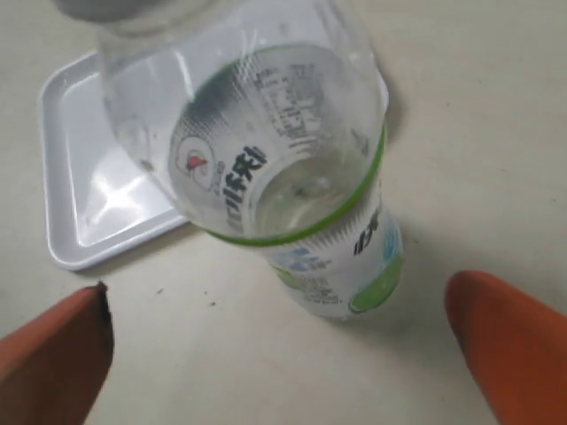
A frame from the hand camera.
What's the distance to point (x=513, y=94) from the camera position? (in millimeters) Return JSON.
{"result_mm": 269}
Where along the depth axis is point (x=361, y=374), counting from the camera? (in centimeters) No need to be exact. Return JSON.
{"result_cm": 23}
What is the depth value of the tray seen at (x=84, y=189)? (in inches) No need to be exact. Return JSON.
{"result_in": 14}
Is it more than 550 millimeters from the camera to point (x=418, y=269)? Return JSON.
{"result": false}
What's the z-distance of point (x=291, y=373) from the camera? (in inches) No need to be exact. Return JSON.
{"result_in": 10}
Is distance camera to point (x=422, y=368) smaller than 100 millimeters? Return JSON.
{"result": false}
